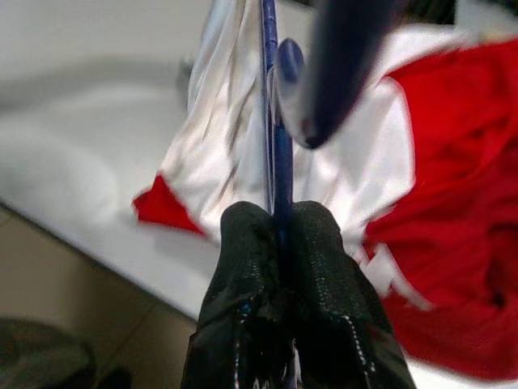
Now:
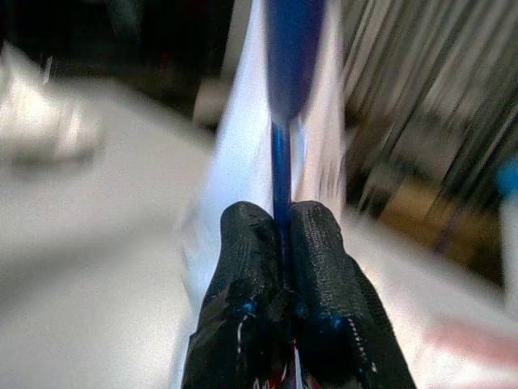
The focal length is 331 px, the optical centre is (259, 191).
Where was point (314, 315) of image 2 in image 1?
on the gripper
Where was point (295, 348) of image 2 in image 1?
on the gripper
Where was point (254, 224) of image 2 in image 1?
on the gripper
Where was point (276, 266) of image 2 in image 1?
on the gripper
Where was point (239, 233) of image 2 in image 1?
on the gripper
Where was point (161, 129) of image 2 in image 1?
out of view
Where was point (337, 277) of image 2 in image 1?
on the gripper
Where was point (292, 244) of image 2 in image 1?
on the gripper
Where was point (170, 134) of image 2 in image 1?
out of view
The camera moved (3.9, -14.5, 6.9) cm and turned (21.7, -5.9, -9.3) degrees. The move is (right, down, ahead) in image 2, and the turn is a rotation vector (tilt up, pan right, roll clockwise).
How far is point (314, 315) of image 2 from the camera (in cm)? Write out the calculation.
In image 1: it moves with the camera, so can't triangulate
Depth ≈ 6.1 cm
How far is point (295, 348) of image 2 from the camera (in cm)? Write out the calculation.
In image 1: it moves with the camera, so can't triangulate
Depth ≈ 6.6 cm
